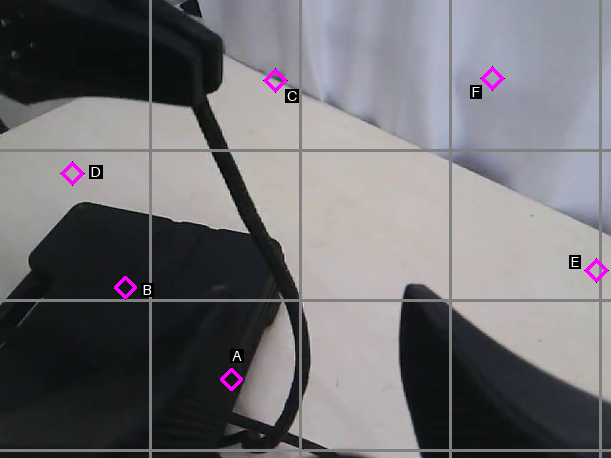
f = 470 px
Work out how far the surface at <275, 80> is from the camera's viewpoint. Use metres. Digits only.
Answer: 0.731
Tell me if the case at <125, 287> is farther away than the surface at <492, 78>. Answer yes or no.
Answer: no
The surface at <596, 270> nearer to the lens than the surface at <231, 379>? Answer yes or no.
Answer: no
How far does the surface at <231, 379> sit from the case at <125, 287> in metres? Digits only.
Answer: 0.305
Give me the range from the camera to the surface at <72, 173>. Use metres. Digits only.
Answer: 0.583
